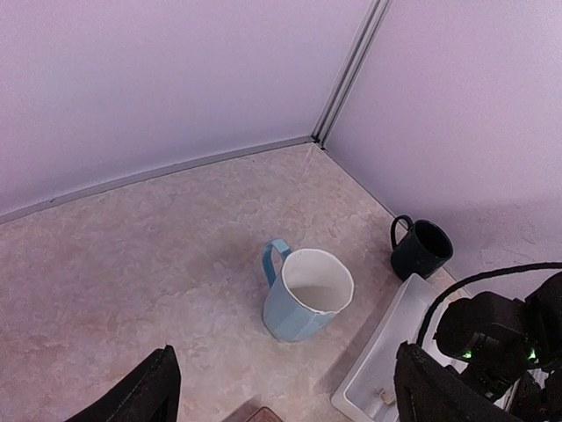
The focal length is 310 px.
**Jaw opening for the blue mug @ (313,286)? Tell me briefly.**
Approximately 91 millimeters.

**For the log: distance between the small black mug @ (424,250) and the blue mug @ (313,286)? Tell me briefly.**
About 215 millimeters apart.

